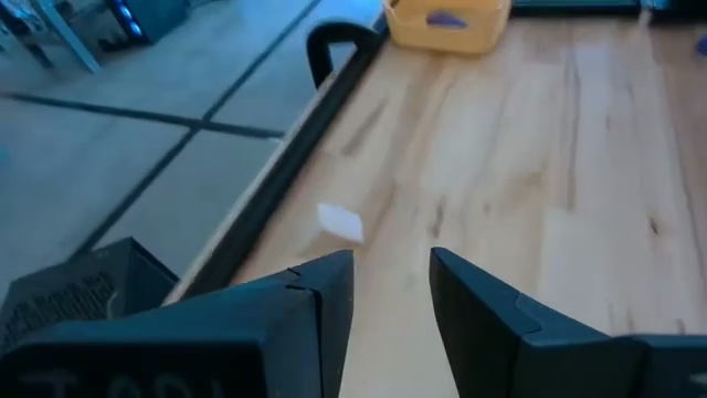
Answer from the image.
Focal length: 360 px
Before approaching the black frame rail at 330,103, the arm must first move 42 mm left and 22 mm up.
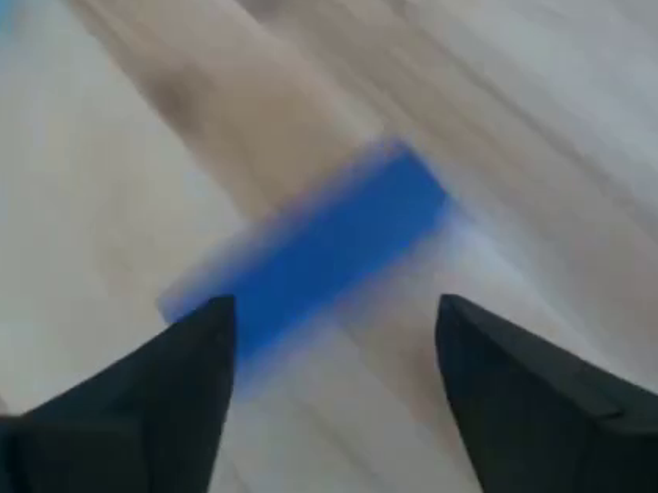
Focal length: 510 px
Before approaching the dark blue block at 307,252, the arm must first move 6 mm left and 1 mm up.
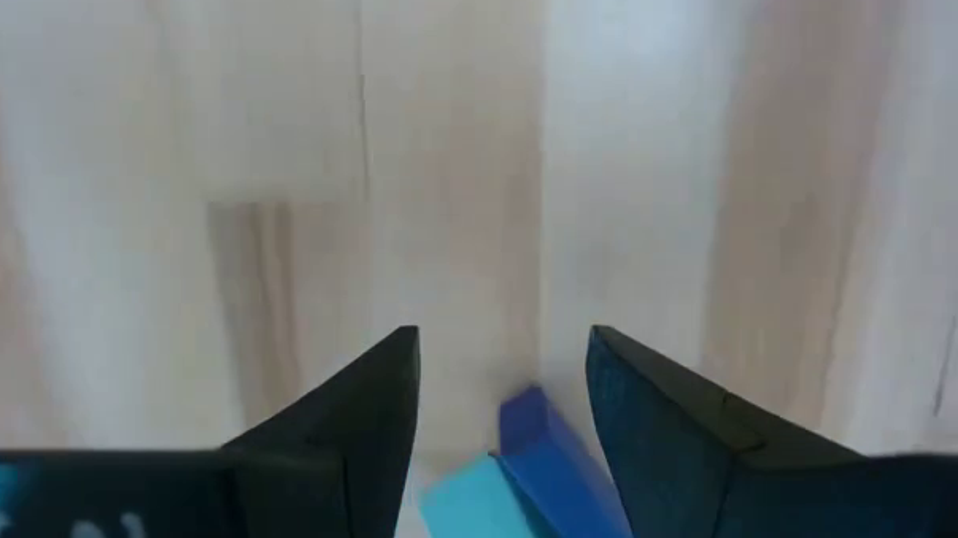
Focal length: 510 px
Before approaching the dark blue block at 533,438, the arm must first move 13 mm right and 48 mm down.
